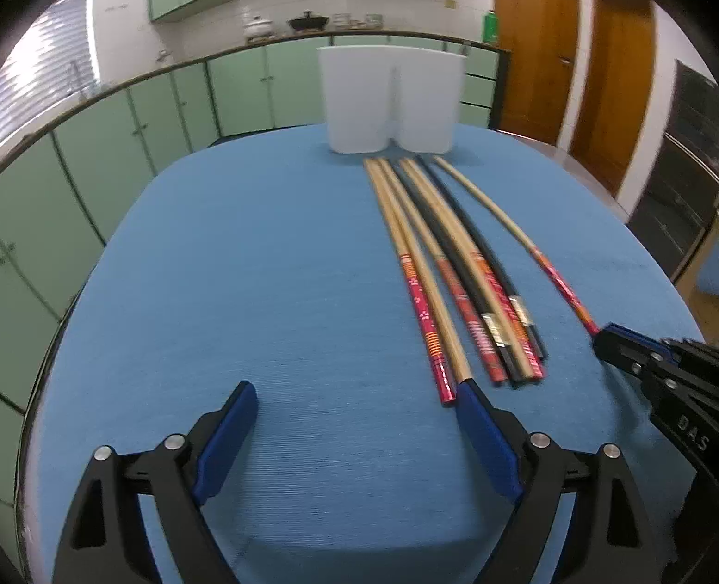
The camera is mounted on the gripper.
(1) Give the depth of the blue cloth @ (263,277) relative to the camera. [cm]
Solution: 16.4 cm
(2) Pick the farther one: the white two-compartment holder @ (390,98) or point (312,247).
Solution: The white two-compartment holder @ (390,98)
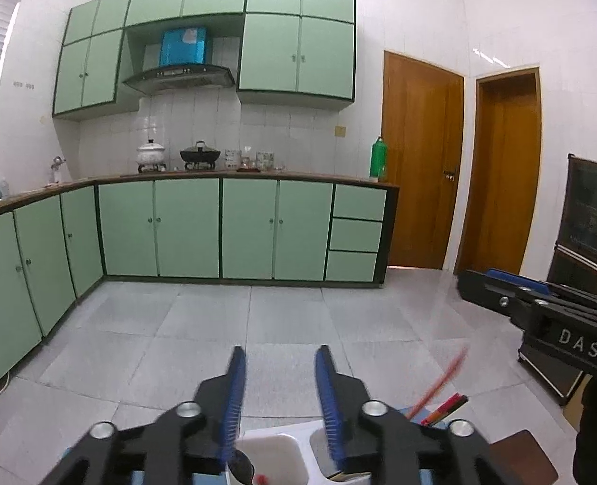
(3) Give the depth of point (151,119) relative to the camera. [cm]
Solution: 206.9 cm
(4) Pick the farther one: point (359,459) or point (318,334).
Solution: Point (318,334)
